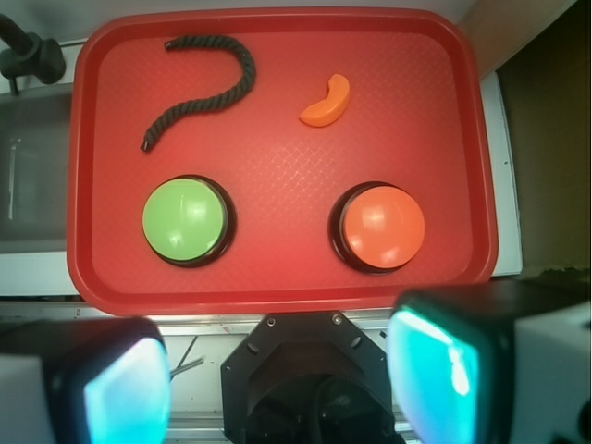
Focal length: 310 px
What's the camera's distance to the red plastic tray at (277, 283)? I'd say 30.5 cm.
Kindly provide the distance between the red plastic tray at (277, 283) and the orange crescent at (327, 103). They're about 18.9 cm apart.
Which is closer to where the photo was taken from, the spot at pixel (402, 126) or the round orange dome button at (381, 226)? That would be the round orange dome button at (381, 226).
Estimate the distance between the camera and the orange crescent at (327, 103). 30.7 cm, roughly.
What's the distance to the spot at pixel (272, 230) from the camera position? That's 30.8 cm.
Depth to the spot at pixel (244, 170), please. The spot at pixel (244, 170) sits about 31.2 cm away.
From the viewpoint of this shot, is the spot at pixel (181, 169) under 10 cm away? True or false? False
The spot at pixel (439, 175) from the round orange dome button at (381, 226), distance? I get 10.0 cm.
